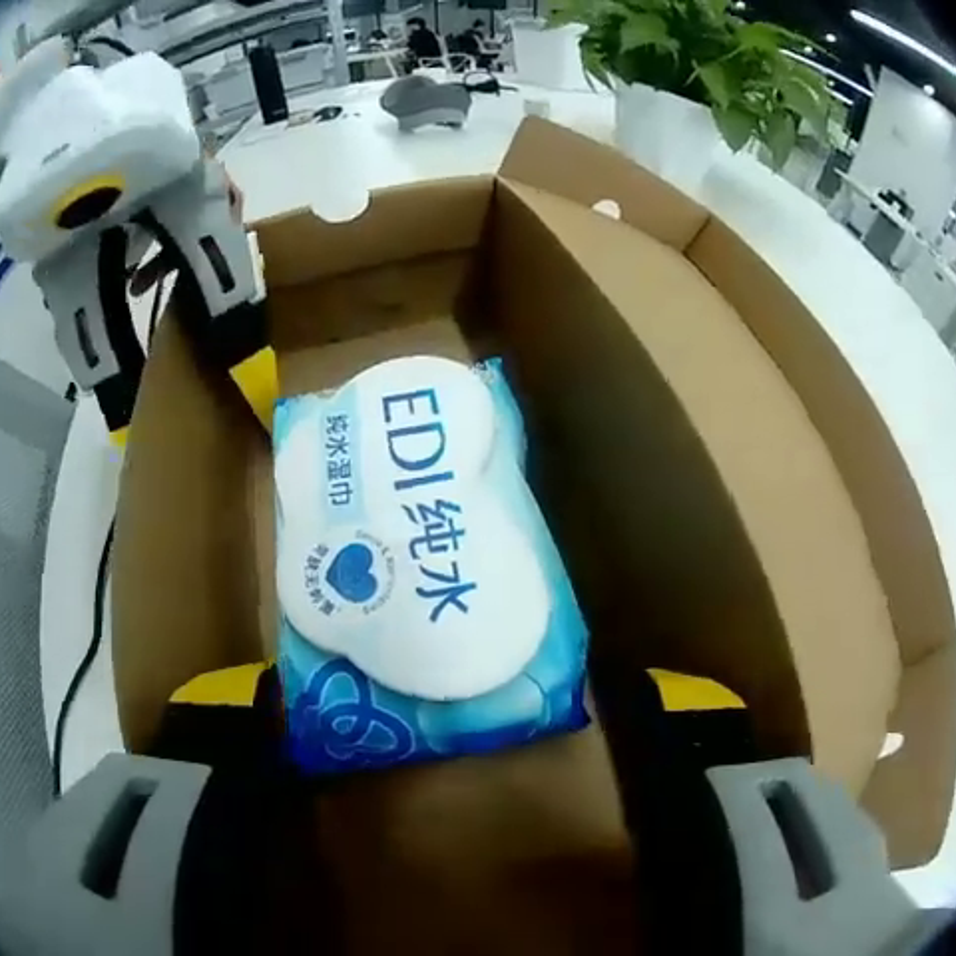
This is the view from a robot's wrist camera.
**Question:** Depth of the open shoe box from the viewer?
**Answer:** 9.0 cm

**Question:** The wet-wipe pack width?
**Answer:** 8.0 cm

**Question:** Distance of the wet-wipe pack from the lens?
**Answer:** 10.7 cm

